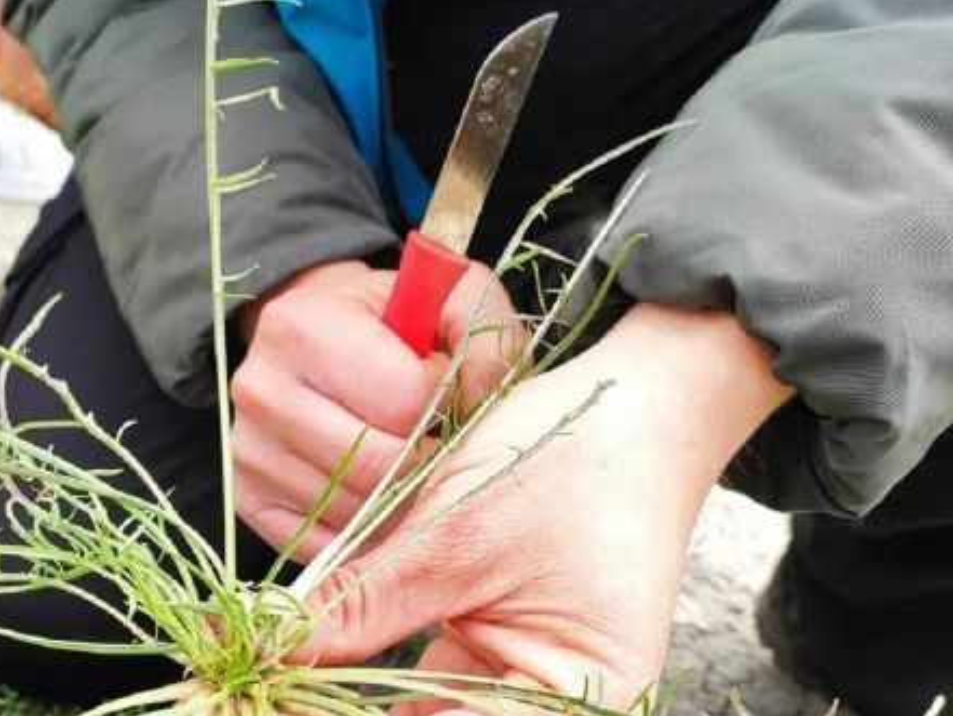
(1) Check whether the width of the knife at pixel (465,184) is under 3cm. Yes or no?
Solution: yes
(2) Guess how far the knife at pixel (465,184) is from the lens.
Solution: 70.0cm
